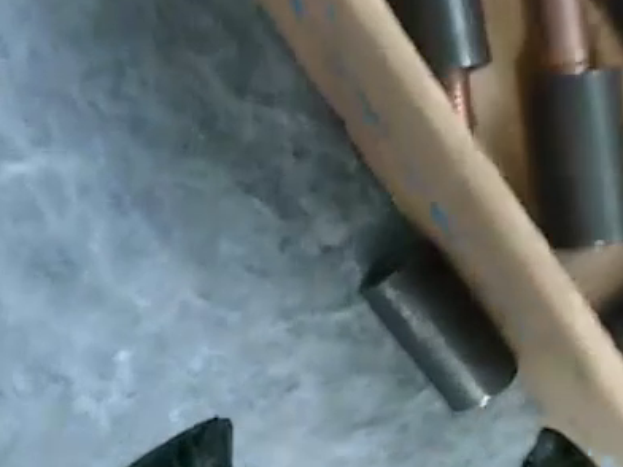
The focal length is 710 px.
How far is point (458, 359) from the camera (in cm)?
14.7
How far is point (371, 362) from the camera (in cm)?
15.9
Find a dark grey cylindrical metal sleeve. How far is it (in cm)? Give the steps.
Location: (579, 124)
Edge pixels: (573, 75), (590, 246)
Size in the image = √((590 − 573)² + (246 − 75)²) = 172 px
True size ≈ 3.5 cm
Depth = focal length × true size ÷ size in the image = 710 × 3.5 ÷ 172 = 14.4 cm
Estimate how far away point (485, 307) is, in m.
0.146
